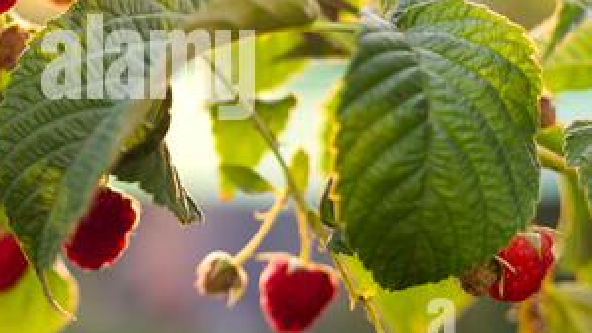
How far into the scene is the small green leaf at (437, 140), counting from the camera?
about 43.8 centimetres
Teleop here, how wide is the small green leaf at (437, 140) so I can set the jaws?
about 4.4 centimetres
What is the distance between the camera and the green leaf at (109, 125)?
about 41.6 centimetres
